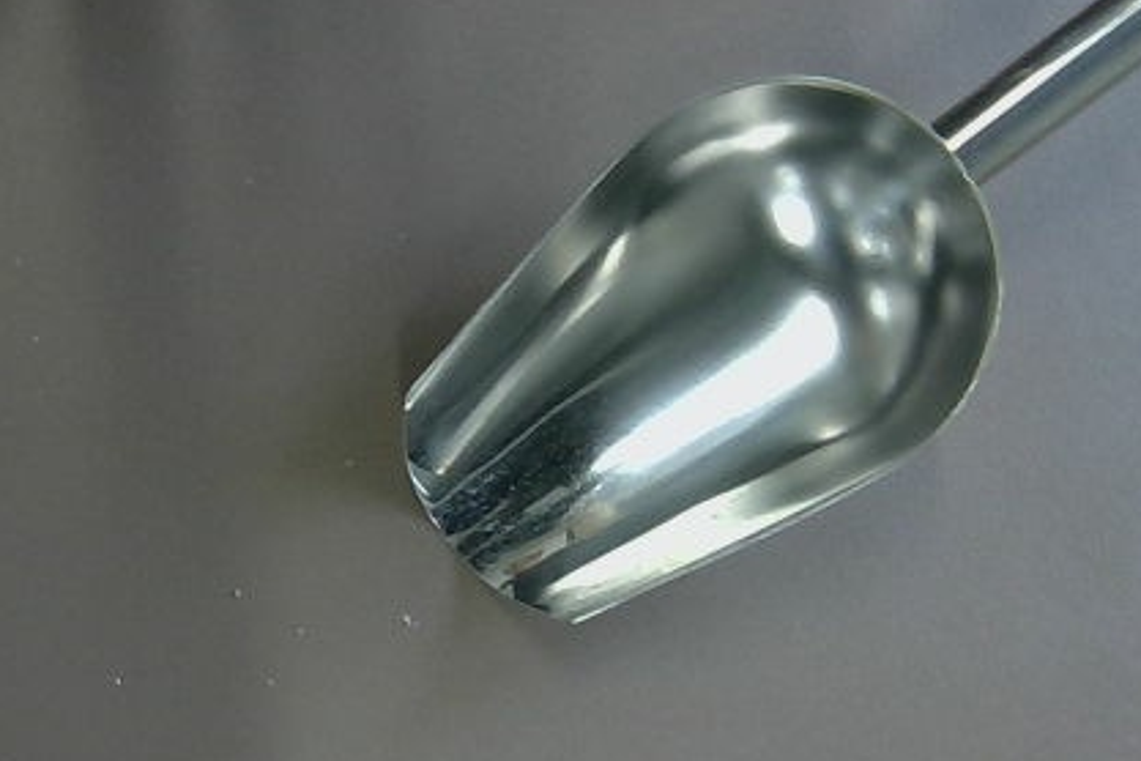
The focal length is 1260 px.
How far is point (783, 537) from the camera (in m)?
0.329
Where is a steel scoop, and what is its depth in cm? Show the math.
Position in the image: (715, 351)
Edges: (763, 86), (984, 358)
Size in the image = sqrt((984 - 763)^2 + (358 - 86)^2) = 350 px
Actual size: about 8.1 cm
Depth = focal length * actual size / size in the image = 1260 * 8.1 / 350 = 29.2 cm
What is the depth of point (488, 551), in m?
0.316
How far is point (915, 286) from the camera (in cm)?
29.8
